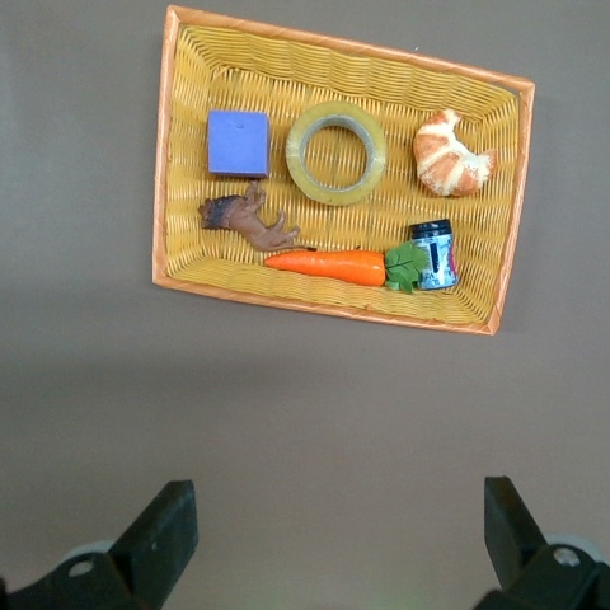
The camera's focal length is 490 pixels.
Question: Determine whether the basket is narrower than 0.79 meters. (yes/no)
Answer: Yes

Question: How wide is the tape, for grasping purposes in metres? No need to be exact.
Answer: 0.11 meters

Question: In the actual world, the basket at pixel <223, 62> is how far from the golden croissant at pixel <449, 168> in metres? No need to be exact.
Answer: About 0.28 meters.

